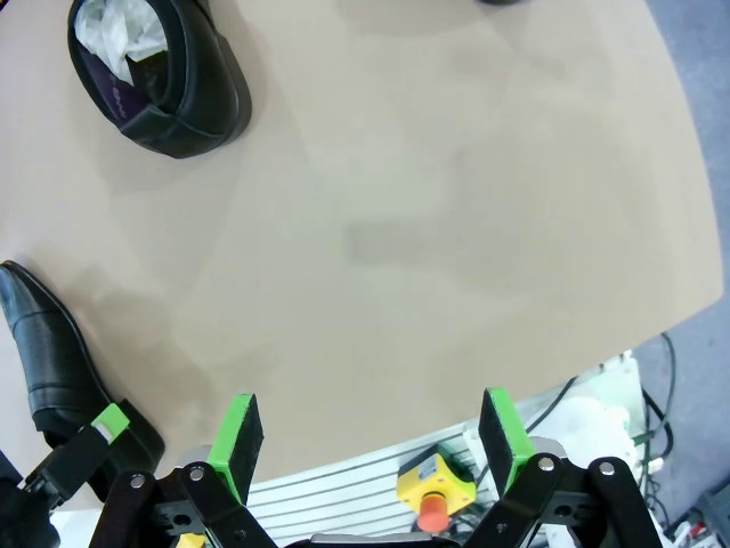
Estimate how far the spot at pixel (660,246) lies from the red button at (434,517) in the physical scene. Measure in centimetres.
roughly 38.0 centimetres
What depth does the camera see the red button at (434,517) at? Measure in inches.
roughly 17.0 inches
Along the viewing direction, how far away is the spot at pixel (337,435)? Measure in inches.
roughly 14.0 inches
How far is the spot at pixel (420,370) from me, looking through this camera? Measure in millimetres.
roughly 323 millimetres
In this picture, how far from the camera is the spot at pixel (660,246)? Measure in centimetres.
roughly 26.8 centimetres
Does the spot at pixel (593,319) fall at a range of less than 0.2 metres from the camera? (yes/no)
no
